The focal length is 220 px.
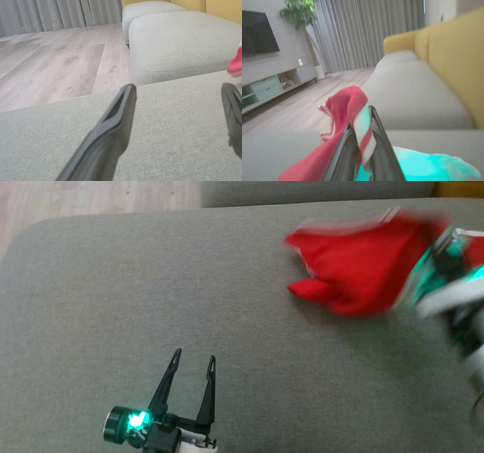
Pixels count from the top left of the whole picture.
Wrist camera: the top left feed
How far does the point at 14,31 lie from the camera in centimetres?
369.1

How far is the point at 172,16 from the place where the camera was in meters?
1.220

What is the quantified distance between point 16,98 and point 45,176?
1314 millimetres

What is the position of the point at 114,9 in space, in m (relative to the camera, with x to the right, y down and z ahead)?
(-0.103, -1.302, 3.501)

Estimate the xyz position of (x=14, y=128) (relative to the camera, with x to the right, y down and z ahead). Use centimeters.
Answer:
(-16.4, 5.9, 39.8)

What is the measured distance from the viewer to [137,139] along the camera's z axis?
0.943ft

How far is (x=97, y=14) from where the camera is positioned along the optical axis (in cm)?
355.1

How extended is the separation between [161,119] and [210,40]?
19.64 inches

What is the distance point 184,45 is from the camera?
0.698 m

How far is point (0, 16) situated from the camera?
3.597 meters

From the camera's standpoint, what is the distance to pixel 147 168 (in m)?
0.243

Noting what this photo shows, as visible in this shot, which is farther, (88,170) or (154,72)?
(154,72)

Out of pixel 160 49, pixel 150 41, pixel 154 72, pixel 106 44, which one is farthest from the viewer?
pixel 106 44

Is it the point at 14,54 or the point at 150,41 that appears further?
the point at 14,54

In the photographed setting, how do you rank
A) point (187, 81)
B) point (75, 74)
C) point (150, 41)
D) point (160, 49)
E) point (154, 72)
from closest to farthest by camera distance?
point (187, 81) → point (154, 72) → point (160, 49) → point (150, 41) → point (75, 74)

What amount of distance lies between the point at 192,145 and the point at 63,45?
2.494 m

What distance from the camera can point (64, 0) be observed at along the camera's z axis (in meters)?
3.479

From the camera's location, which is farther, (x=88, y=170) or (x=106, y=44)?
(x=106, y=44)

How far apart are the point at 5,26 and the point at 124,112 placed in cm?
407.1

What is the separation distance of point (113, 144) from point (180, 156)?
186mm

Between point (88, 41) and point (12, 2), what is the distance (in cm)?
168.2

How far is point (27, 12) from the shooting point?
3.572 metres

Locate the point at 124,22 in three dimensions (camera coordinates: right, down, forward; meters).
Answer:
(0.032, -0.588, 1.894)
